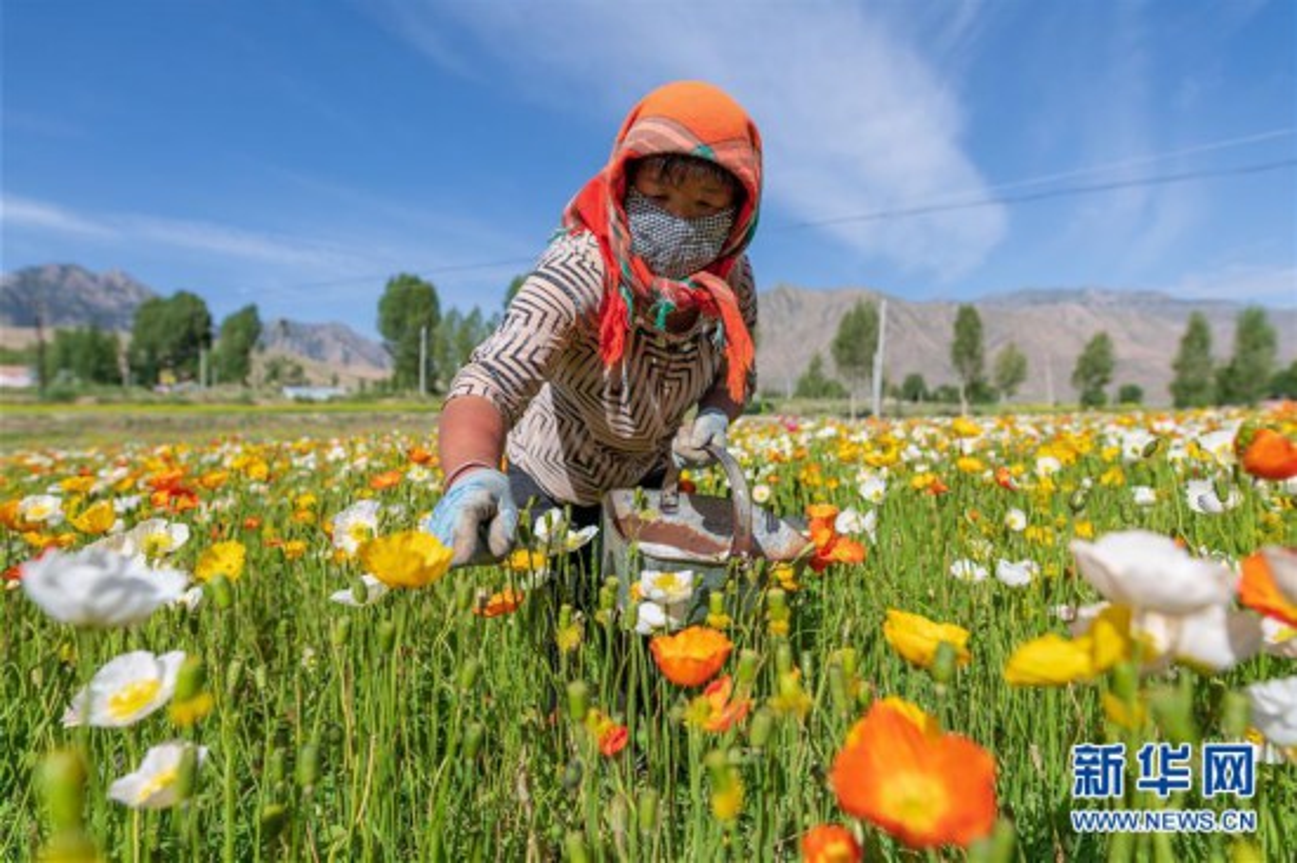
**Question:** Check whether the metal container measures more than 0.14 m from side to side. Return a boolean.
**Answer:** true

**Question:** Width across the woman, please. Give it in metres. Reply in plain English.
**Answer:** That'd be about 0.41 m.

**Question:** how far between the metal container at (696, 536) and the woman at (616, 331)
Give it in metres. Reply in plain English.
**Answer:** Approximately 0.37 m.

